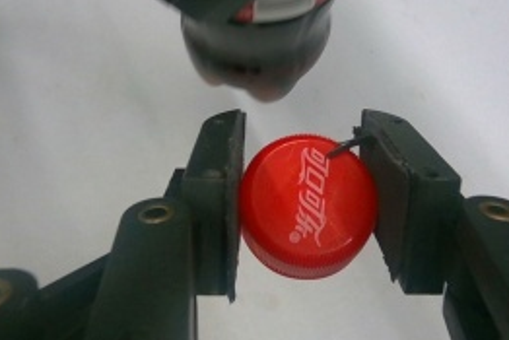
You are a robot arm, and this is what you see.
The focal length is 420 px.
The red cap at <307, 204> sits 75 mm from the camera.
